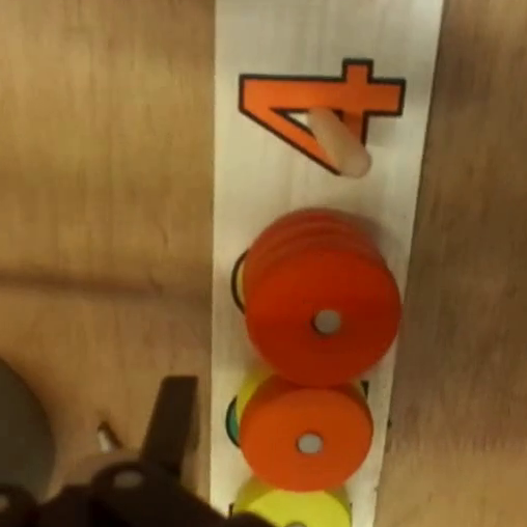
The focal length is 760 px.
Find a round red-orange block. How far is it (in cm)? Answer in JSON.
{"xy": [305, 428], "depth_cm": 20.4}
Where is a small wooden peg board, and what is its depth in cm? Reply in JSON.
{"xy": [328, 17], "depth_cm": 18.9}
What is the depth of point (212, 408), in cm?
23.5
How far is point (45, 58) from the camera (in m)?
0.19
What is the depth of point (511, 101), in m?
0.20
